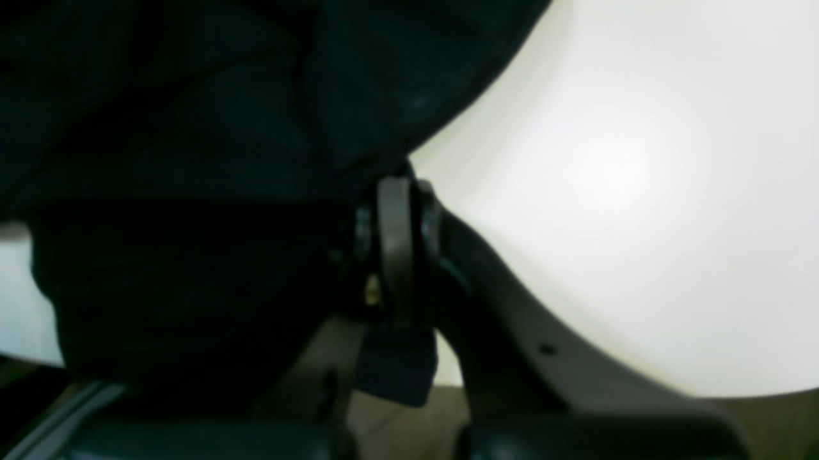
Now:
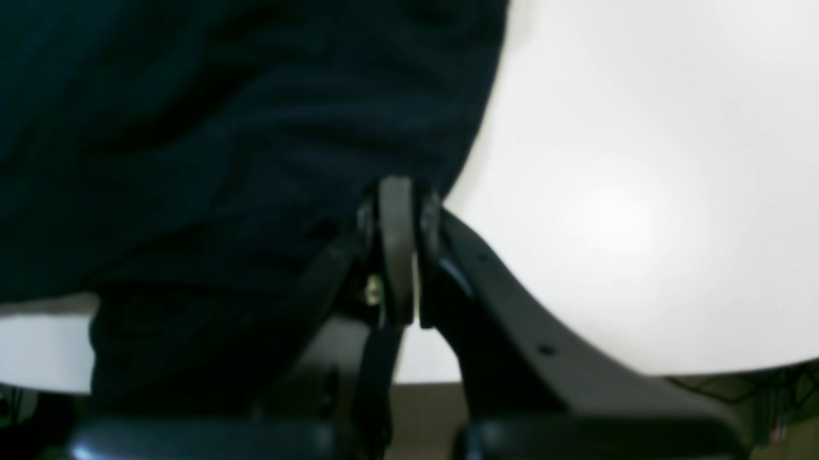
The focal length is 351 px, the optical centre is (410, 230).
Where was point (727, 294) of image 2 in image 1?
[766, 305]
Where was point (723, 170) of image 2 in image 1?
[815, 150]
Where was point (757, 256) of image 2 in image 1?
[817, 264]
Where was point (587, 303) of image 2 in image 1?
[600, 303]
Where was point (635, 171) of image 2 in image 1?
[701, 141]
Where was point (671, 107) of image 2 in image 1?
[776, 49]
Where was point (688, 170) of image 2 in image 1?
[771, 147]
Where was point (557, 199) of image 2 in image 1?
[589, 171]
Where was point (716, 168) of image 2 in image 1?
[807, 147]
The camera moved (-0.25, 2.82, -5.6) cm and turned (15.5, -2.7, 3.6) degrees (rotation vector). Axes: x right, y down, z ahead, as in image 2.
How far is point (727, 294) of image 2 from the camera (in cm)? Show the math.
In image 1: (766, 305)
Lens distortion: small
Corrected for the turn = (766, 305) rotated by (-15.5, 2.7, -3.6) degrees = (847, 393)
Parallax in x = 847 - 727 = 120 px
Pixels from centre = 847 - 410 = 437 px
Depth = (focal length * move right - pixels from centre * move ahead) / parallax = (351 * (-0.25) - 437 * (-5.6)) / 120 = (-87.75 - (-2447.2)) / 120 = 2359.45 / 120 = 19.7 cm
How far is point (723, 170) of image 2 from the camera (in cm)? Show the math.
In image 1: (815, 150)
Lens distortion: too large to triangulate
Depth by eye: about 19.5 cm
